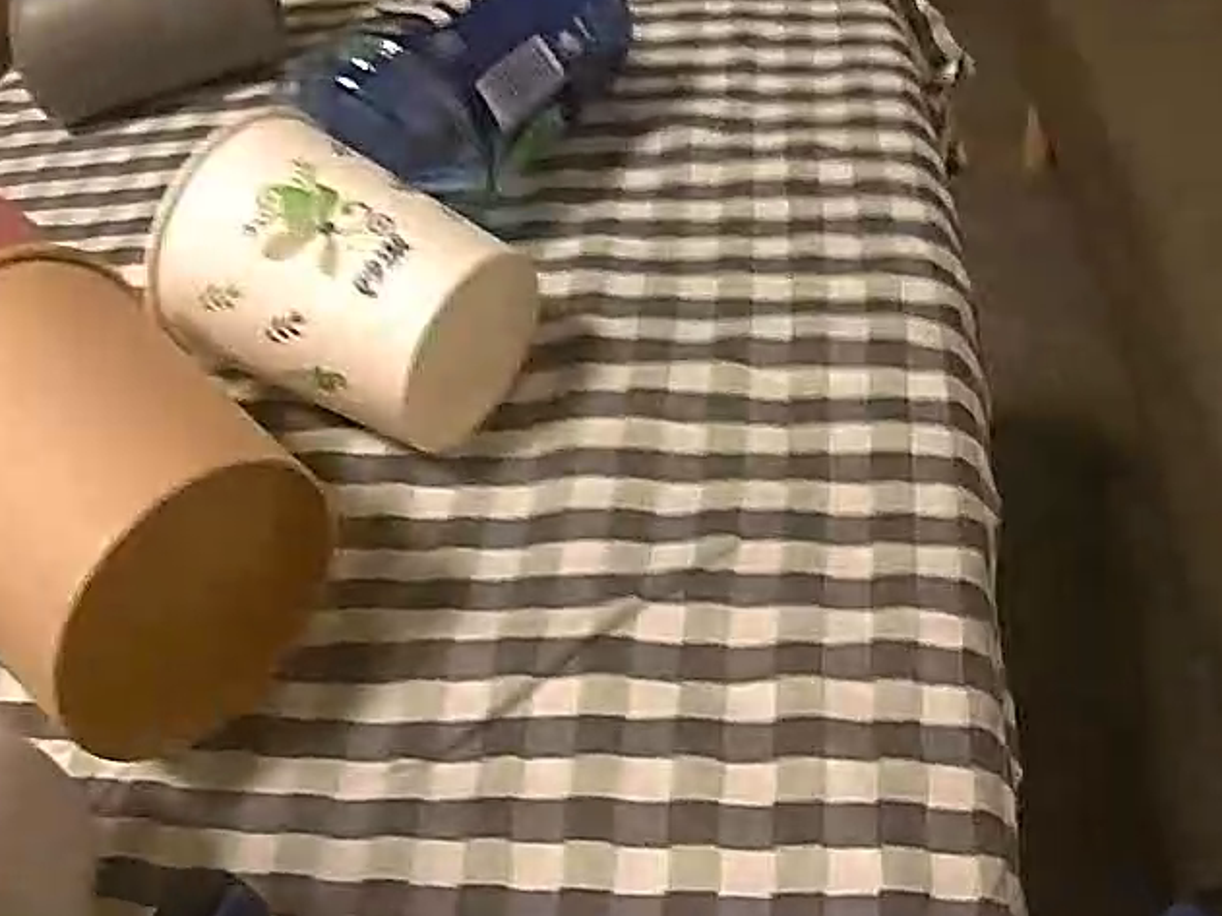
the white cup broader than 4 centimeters yep
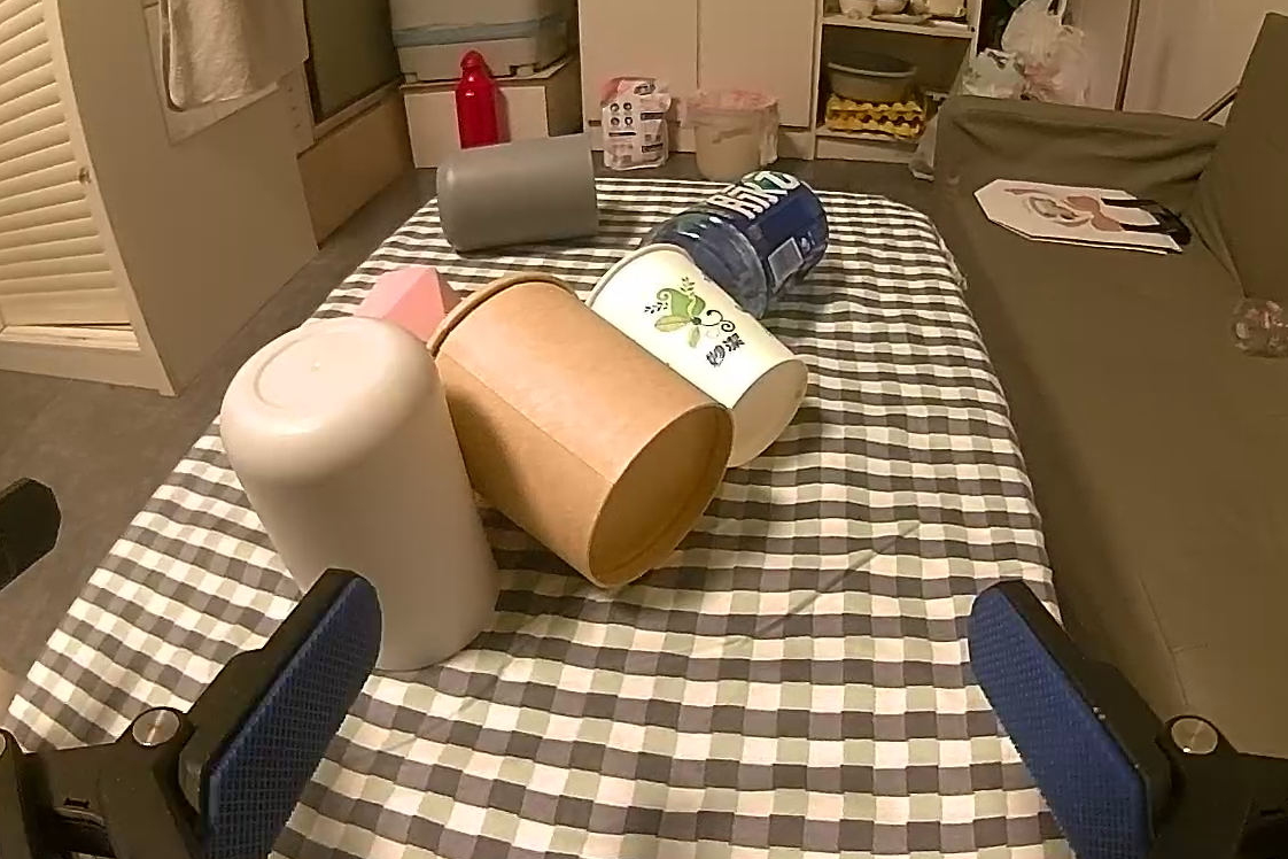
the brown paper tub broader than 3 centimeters yep
